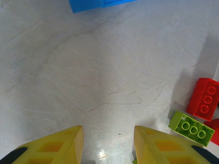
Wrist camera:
Question: Find the true width of the green brick at [192, 124]. Answer in centimetres. Use a full sentence.
Answer: In reality, the green brick at [192, 124] is 3.2cm wide.

Question: What's your best estimate of how long the green brick at [192, 124] is (centimetres)? Use a full sentence.
Answer: The maximum extent of the green brick at [192, 124] is roughly 6.8cm.

Question: Checking: how far is the red brick at [205, 99] from the green brick at [192, 124] (centimetres)? Use a full sentence.
Answer: The vector from the red brick at [205, 99] to the green brick at [192, 124] has a length of 4.6cm.

Question: What's the depth of the red brick at [205, 99] in this frame (centimetres)? Use a full sentence.
Answer: The z-distance from the camera to the red brick at [205, 99] is 21.4cm.

